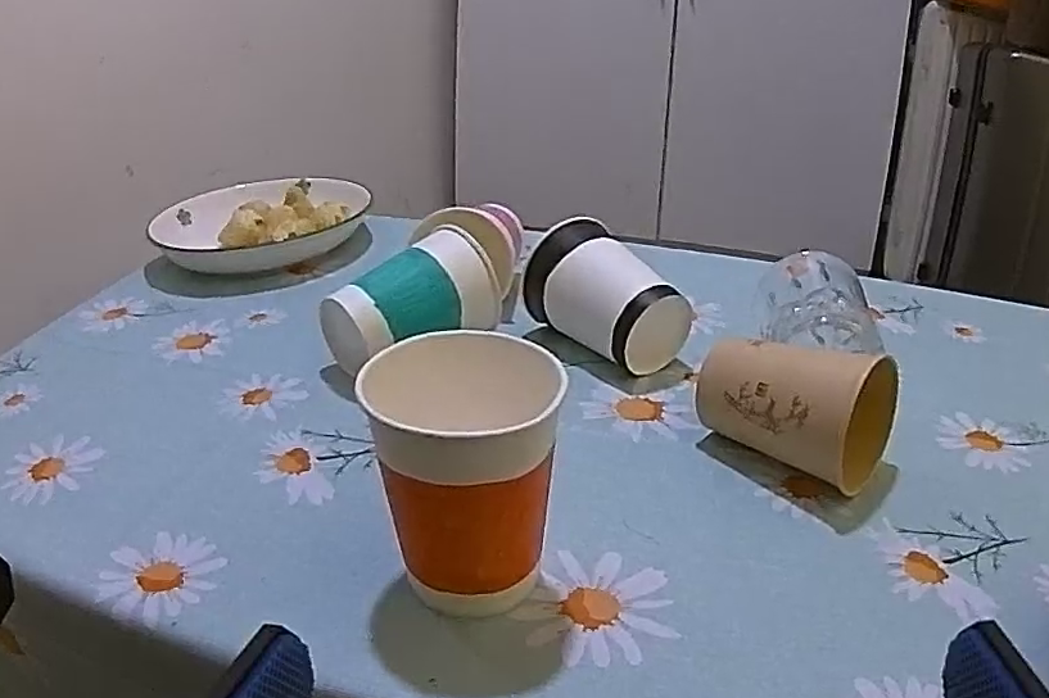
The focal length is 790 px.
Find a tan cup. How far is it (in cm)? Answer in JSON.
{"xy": [813, 407], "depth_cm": 35.2}
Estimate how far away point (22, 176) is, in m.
0.656
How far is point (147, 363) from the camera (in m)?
0.448
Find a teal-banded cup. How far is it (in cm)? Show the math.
Location: (442, 280)
Edge pixels: (321, 326), (495, 268)
Size in pixels = sqrt((495 - 321)**2 + (326 - 268)**2) = 183 px
True size ~ 10.8 cm
Distance from the camera = focal length * true size / size in pixels = 790 * 10.8 / 183 = 46.6 cm
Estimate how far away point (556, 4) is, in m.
1.578
